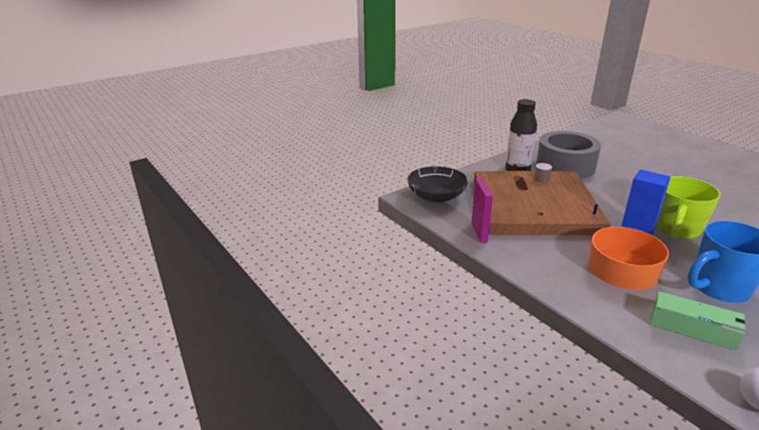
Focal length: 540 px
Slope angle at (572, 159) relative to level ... 90°
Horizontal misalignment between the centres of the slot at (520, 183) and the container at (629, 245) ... 228 mm
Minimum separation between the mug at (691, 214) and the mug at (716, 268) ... 43 mm
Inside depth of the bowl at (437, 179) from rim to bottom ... 27 mm
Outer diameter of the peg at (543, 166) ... 25 mm
